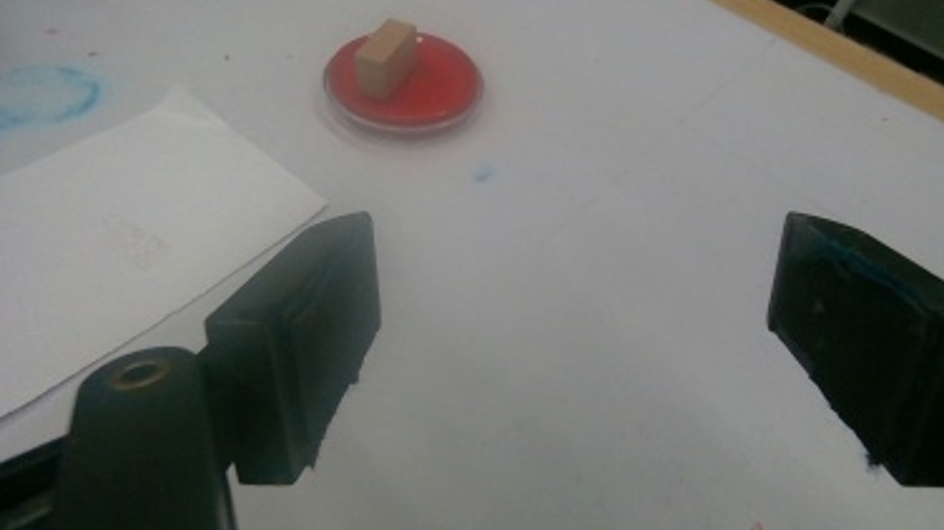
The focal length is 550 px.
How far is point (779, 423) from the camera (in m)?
0.21
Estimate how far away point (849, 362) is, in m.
0.08
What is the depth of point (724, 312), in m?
0.24
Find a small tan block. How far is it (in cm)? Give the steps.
Position in the image: (385, 56)
Edge pixels: (359, 89), (412, 28)
Size in pixels = √((412 − 359)² + (89 − 28)²) = 81 px
True size ≈ 3.9 cm
Distance from the camera = focal length × true size / size in pixels = 550 × 3.9 / 81 = 26.5 cm
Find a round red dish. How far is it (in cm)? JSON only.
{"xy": [433, 99], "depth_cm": 27.0}
